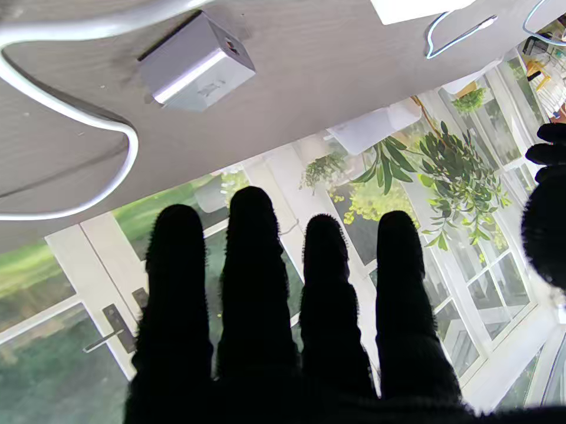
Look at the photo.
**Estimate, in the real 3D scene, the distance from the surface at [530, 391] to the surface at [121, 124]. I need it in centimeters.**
95.8 centimetres

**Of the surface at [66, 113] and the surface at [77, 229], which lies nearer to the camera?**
the surface at [66, 113]

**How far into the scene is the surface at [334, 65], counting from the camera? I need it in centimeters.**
35.6 centimetres

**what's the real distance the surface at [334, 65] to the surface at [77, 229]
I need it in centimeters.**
40.0 centimetres

